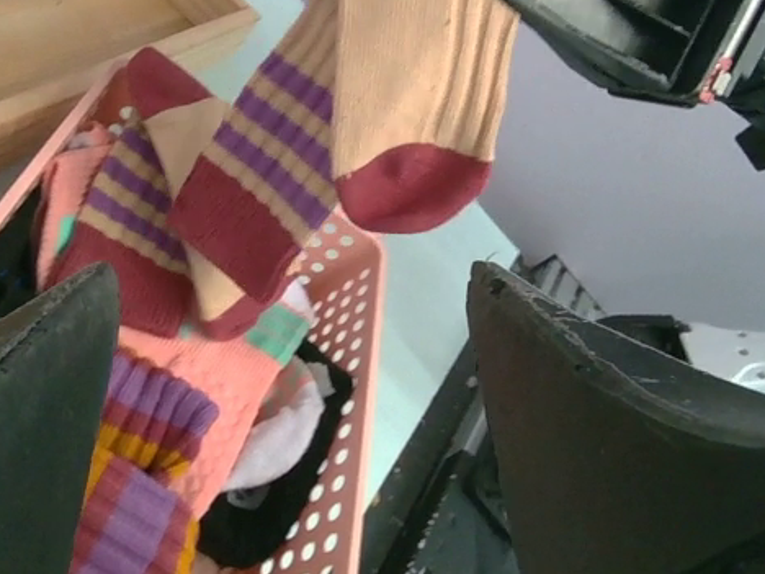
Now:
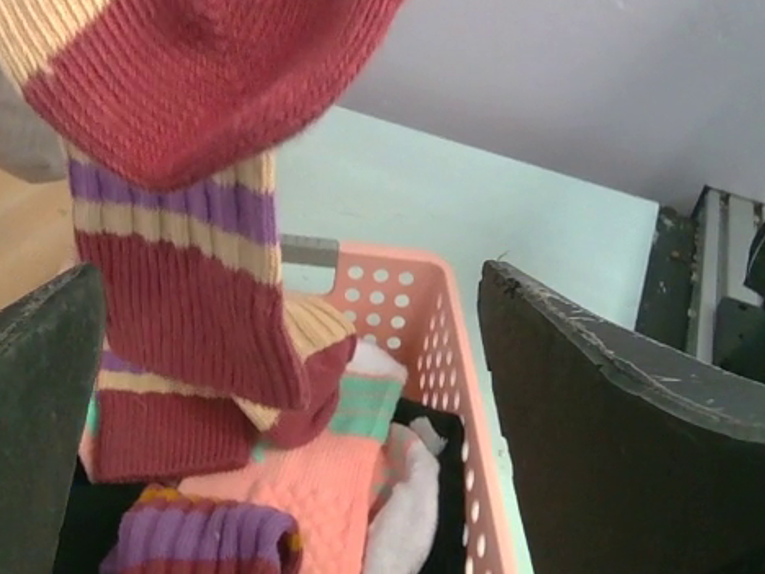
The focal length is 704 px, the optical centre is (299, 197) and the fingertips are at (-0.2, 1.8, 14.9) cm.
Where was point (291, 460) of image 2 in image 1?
[210, 350]
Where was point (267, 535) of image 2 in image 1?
[203, 418]
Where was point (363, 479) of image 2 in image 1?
[260, 391]
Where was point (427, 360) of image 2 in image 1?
[329, 312]
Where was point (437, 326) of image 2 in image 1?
[353, 290]
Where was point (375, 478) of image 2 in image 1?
[267, 393]
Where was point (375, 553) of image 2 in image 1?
[252, 452]
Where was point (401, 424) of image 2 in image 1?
[301, 359]
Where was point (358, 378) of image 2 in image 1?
[285, 309]
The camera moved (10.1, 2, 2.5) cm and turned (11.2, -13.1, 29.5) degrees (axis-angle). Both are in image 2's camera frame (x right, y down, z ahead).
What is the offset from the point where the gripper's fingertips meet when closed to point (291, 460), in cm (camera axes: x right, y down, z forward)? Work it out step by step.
In image 1: (210, 350)
Lens distortion: small
Corrected for the turn = (210, 350) rotated by (-11.2, 13.1, -29.5) degrees = (495, 484)
Disparity in x = 495 - 291 = 204 px
Pixels from centre = 495 - 299 = 196 px
Depth = (focal length × move right - pixels from centre × move ahead) / disparity = (704 × 10.1 - 196 × 2.5) / 204 = (7110.4 - 490) / 204 = 6620.4 / 204 = 32.5 cm
Right of the camera = (x - centre x) × depth / focal length = (291 - 299) × 32.5 / 704 = -0.4 cm
Down from the camera = (y - centre y) × depth / focal length = (460 - 197) × 32.5 / 704 = 12.1 cm
Offset = (right, down, depth) - fingertips = (-0.4, 12.1, 32.5) - (-0.2, 1.8, 14.9) = (-0.2, 10.3, 17.6) cm
Between the fingers? no
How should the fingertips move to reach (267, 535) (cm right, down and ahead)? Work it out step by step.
In image 1: (203, 418)
Lens distortion: small
Corrected for the turn = (203, 418) rotated by (-11.2, 13.1, -29.5) degrees = (528, 559)
Disparity in x = 528 - 267 = 261 px
Pixels from centre = 528 - 299 = 229 px
Depth = (focal length × move right - pixels from centre × move ahead) / disparity = (704 × 10.1 - 229 × 2.5) / 261 = (7110.4 - 572.5) / 261 = 6537.9 / 261 = 25.0 cm
Right of the camera = (x - centre x) × depth / focal length = (267 - 299) × 25.0 / 704 = -1.1 cm
Down from the camera = (y - centre y) × depth / focal length = (535 - 197) × 25.0 / 704 = 12.0 cm
Offset = (right, down, depth) - fingertips = (-1.1, 12.0, 25.0) - (-0.2, 1.8, 14.9) = (-0.9, 10.2, 10.1) cm
Between the fingers? no
